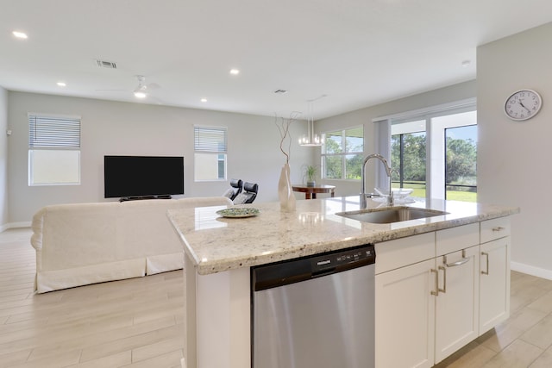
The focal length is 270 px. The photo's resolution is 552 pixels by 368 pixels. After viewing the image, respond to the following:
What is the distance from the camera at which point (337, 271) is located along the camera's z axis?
1.02 meters

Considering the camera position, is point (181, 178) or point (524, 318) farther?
point (181, 178)

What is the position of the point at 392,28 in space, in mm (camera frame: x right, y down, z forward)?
(1234, -1639, 2824)

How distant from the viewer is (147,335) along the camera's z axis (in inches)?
73.6

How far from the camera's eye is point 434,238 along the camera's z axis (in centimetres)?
136

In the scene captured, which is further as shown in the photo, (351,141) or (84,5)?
(351,141)

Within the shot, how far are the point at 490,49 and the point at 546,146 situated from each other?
127 cm

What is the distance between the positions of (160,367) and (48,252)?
5.85 ft

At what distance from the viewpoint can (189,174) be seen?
21.0 ft

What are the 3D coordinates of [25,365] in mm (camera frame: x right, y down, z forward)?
(-1469, 1067, 1568)

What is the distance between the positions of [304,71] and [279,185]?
9.42ft

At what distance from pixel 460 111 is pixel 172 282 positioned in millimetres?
5002

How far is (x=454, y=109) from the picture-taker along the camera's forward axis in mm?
4539

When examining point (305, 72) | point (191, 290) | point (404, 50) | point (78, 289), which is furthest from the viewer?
point (305, 72)

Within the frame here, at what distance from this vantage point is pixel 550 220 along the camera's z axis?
276cm

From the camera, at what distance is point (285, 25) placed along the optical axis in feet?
9.04

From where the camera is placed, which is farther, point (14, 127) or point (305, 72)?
point (14, 127)

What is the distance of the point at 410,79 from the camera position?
4.38 m

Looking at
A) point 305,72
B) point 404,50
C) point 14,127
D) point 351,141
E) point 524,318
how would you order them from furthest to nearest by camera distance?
point 351,141
point 14,127
point 305,72
point 404,50
point 524,318

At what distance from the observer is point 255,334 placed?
85 centimetres

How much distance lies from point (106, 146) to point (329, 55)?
15.9 ft

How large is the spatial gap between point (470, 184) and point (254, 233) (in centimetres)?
458

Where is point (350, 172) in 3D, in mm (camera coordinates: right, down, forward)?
(1964, -295, 7043)
